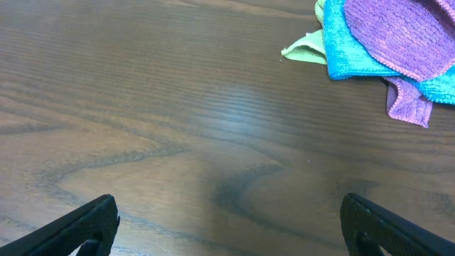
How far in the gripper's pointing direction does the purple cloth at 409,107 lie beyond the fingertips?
Roughly 5 in ahead of the tips.

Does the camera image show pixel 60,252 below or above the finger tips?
In the camera image, pixel 60,252 is below the finger tips.

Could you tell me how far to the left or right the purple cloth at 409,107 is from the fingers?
It's 7 in to the right.

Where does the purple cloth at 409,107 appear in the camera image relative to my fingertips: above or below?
The purple cloth at 409,107 appears above the fingertips in the camera image.

